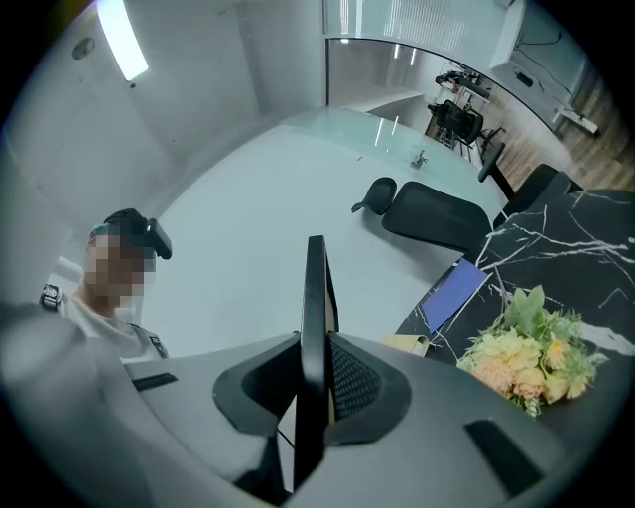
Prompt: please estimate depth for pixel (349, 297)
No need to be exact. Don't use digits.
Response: Sixty-six centimetres

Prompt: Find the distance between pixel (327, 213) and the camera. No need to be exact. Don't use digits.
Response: Eighty-four centimetres

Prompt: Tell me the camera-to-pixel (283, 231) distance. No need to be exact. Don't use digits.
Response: Eighty centimetres

